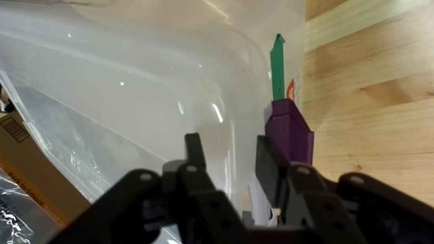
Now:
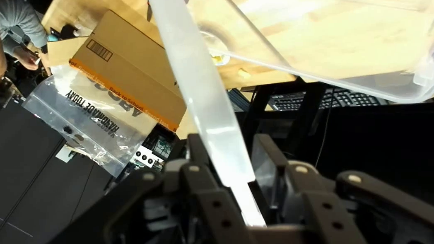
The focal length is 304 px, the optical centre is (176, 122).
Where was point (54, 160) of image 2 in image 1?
hidden
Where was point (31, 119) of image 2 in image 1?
hidden
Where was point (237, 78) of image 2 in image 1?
hidden
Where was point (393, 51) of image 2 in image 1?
hidden
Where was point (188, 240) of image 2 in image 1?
on the gripper
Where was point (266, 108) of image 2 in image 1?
hidden
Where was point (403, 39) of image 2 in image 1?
hidden
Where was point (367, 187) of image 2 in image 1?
on the gripper
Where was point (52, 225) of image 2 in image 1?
out of view
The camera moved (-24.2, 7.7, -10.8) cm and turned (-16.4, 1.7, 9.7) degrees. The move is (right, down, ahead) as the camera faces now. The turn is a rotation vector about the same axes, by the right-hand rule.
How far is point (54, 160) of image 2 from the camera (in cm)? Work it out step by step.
In image 1: hidden, so can't triangulate
Estimated depth: about 471.2 cm
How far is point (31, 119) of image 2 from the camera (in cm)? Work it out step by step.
In image 1: hidden, so can't triangulate
Estimated depth: about 480.1 cm
